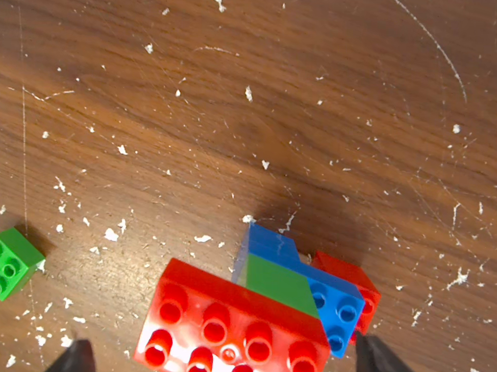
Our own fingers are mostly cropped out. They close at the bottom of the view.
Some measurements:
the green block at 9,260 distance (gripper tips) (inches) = 7.6
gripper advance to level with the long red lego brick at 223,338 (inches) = 0.6
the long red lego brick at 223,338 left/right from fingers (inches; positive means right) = 0.1
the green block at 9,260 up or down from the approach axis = down
